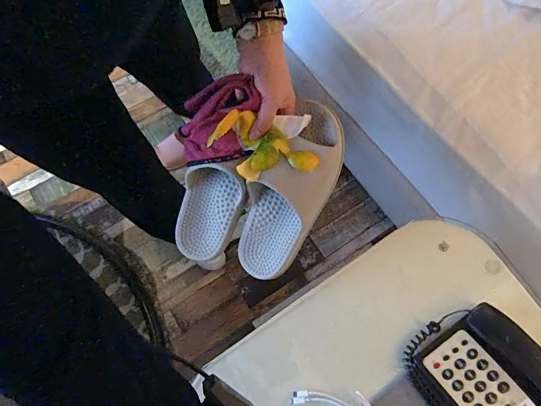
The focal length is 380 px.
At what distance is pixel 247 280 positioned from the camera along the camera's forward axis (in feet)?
3.91

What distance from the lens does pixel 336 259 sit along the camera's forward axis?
3.936 feet

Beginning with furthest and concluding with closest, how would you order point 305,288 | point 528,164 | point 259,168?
1. point 305,288
2. point 528,164
3. point 259,168

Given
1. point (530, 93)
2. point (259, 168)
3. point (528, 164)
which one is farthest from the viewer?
point (530, 93)

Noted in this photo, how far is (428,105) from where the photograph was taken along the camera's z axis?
0.83 meters

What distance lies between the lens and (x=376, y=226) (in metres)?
1.21

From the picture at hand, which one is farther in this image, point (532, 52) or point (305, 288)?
point (305, 288)

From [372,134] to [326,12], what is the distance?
324mm

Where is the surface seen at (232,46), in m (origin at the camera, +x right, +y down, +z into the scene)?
(-0.148, -0.607, 1.512)

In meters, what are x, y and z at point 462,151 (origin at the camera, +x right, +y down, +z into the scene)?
(0.395, -0.105, 0.781)

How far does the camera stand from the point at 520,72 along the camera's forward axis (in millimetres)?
846

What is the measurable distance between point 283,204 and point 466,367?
0.35 m

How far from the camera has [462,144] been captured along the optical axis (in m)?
0.78

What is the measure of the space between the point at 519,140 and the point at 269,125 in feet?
1.80

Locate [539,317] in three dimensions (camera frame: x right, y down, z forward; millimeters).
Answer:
(421, 179, 585)

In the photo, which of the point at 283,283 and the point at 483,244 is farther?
the point at 283,283

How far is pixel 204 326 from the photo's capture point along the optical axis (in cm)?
114.5

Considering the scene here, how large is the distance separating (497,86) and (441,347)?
58.8cm

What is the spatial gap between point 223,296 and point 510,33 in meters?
1.02

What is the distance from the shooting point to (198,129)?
0.55m

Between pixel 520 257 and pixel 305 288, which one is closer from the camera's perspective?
pixel 520 257

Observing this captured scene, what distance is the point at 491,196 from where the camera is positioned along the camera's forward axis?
2.509ft

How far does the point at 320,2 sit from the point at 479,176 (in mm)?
560
